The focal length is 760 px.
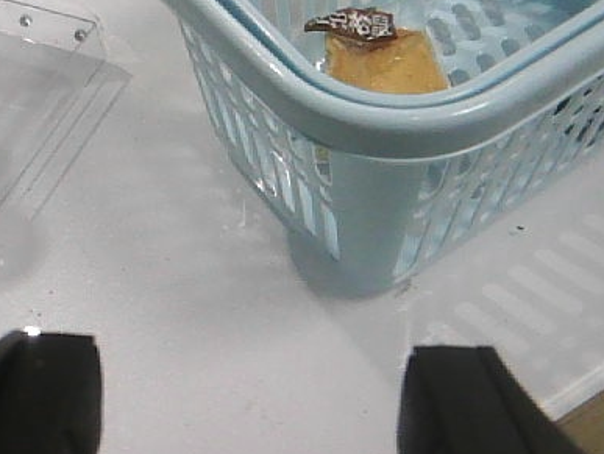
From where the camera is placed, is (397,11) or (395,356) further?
(397,11)

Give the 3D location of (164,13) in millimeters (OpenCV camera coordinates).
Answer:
(-101, -157, 555)

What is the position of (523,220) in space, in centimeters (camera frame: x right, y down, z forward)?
(12.7, -0.4, 44.9)

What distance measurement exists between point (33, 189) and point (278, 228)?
0.516ft

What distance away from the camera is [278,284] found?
43.0cm

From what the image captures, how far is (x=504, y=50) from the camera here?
1.685 ft

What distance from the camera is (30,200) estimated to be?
0.466 m

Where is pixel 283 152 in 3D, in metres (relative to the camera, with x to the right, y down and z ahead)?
(-0.009, -0.036, 0.368)

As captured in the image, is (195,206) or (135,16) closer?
(195,206)

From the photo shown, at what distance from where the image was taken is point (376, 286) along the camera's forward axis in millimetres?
413

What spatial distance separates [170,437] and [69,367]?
0.295 meters

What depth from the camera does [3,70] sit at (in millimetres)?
528

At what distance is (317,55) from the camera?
504mm

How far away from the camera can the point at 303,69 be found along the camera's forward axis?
0.265 meters

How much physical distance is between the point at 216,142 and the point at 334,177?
18.1 centimetres

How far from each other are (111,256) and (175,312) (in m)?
0.055

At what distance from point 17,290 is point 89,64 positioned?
7.08 inches

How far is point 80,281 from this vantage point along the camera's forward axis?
1.423 feet

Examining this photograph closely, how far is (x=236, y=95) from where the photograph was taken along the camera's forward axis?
1.233 feet

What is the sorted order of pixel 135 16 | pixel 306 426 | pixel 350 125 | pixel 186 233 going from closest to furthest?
pixel 350 125
pixel 306 426
pixel 186 233
pixel 135 16

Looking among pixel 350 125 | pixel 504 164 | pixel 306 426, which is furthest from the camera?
pixel 306 426

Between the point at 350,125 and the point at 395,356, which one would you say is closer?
the point at 350,125

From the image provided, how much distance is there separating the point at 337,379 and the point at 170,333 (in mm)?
94
